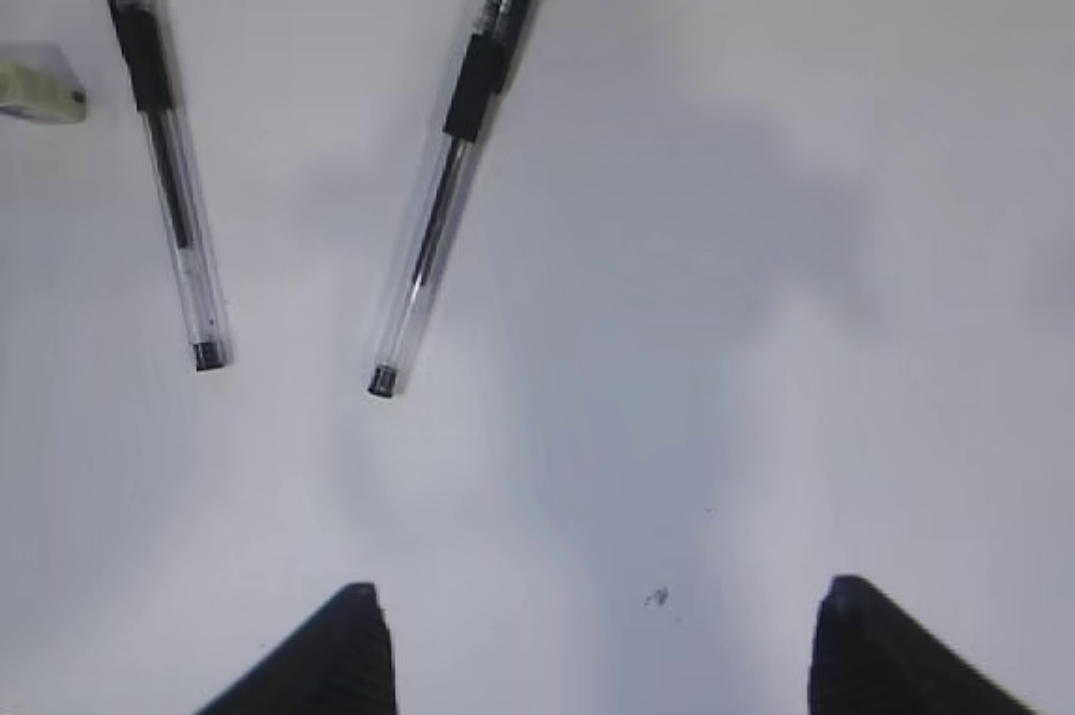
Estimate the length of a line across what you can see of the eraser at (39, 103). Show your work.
Actual span ≈ 1.6 cm
Opposite edges: (35, 121), (46, 74)
Apparent span = sqrt((46 - 35)^2 + (121 - 74)^2) = 48 px
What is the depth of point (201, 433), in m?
0.305
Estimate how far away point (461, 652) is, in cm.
29.9
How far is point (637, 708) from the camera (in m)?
0.292
